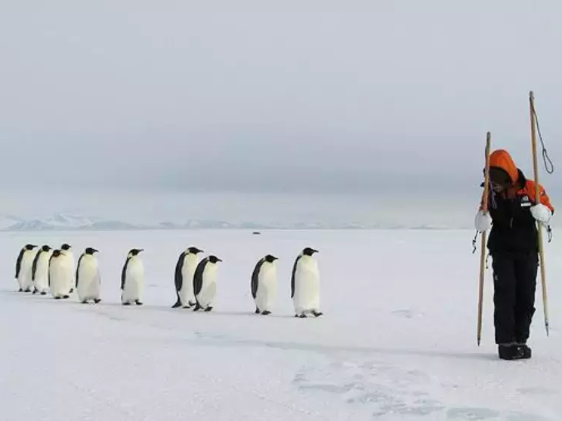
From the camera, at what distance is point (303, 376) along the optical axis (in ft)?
16.5

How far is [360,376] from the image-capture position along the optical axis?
500 centimetres

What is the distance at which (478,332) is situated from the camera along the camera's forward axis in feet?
20.0

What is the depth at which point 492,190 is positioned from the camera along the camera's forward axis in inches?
233

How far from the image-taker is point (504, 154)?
5.77 meters

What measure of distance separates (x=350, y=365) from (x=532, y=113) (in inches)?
106

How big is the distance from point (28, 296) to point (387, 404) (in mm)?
10325

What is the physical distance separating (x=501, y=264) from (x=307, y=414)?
8.33 ft

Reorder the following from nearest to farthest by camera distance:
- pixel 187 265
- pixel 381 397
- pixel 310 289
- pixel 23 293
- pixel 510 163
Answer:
1. pixel 381 397
2. pixel 510 163
3. pixel 310 289
4. pixel 187 265
5. pixel 23 293

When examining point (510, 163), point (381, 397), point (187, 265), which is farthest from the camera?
point (187, 265)

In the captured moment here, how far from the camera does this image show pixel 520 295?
5.77m

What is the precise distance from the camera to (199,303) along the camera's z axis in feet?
34.4

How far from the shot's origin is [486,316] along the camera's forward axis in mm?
9087

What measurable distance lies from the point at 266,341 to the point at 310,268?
2.79 metres

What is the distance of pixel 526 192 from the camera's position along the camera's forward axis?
580 centimetres

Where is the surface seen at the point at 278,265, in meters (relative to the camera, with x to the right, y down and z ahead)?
(-0.08, 1.72, 22.02)

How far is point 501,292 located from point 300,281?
4017mm

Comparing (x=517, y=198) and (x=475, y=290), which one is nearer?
(x=517, y=198)

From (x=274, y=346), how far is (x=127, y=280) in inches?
211

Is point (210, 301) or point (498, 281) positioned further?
point (210, 301)

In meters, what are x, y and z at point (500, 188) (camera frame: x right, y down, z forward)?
(1.84, -0.19, 5.87)

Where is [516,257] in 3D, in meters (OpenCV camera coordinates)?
(1.94, 0.39, 5.79)
